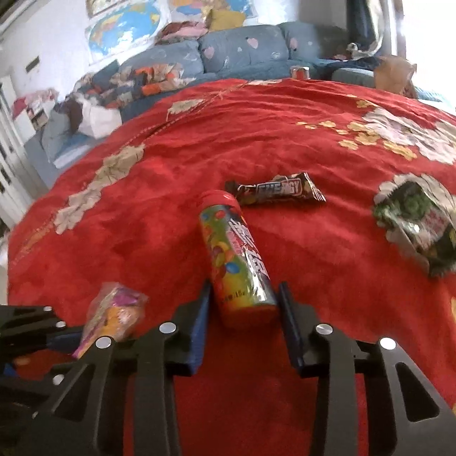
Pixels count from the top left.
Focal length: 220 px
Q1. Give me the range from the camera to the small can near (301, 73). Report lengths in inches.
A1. ~21.7 in

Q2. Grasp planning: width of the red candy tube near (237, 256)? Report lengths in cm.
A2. ~2.8 cm

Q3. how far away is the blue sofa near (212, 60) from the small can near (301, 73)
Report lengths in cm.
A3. ~177.7 cm

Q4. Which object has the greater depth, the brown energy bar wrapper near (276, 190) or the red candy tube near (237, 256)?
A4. The brown energy bar wrapper

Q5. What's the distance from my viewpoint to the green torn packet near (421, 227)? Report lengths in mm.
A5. ~115 mm

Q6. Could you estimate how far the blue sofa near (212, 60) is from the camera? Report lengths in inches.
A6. ~66.8 in

